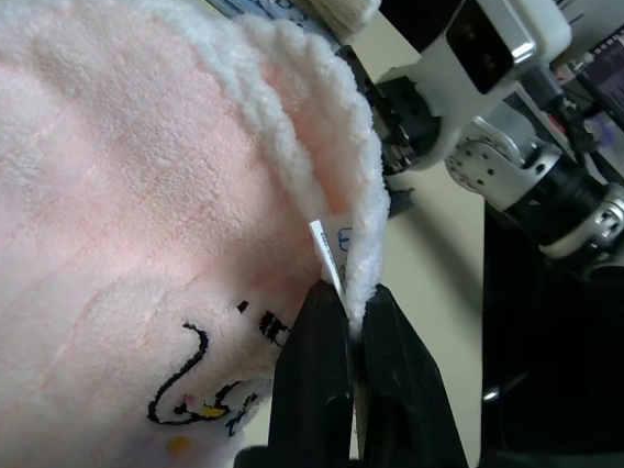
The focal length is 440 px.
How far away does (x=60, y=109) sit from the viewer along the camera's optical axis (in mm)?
160

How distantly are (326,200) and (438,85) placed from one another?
131 mm

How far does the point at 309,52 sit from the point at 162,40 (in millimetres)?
57

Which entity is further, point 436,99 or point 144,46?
point 436,99

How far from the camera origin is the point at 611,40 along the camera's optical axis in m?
1.82

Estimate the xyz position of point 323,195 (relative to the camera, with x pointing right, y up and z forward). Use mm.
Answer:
(4, 15, 172)

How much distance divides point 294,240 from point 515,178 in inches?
7.09

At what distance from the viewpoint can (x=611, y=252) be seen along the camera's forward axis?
0.29 meters

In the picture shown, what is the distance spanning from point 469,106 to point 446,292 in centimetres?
16.6

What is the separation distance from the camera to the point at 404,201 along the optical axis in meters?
0.39

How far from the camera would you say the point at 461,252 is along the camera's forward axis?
41.4 centimetres

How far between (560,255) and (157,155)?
0.892 ft

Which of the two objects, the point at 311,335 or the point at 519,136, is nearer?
the point at 311,335

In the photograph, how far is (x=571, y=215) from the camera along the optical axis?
287 mm

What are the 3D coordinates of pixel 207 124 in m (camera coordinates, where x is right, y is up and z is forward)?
(-0.041, 0.043, 0.172)

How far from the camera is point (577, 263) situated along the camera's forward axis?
0.994 ft

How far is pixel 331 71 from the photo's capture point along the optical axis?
167mm

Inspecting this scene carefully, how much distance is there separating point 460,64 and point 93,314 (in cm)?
21.8

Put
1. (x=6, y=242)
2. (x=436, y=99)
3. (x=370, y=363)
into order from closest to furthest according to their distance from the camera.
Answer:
(x=370, y=363)
(x=6, y=242)
(x=436, y=99)

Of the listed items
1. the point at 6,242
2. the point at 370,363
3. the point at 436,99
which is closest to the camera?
the point at 370,363

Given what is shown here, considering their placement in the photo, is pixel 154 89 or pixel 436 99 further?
pixel 436 99

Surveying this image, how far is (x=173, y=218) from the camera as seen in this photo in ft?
0.55

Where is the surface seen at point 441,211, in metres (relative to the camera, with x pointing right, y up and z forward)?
(0.126, 0.022, 0.428)
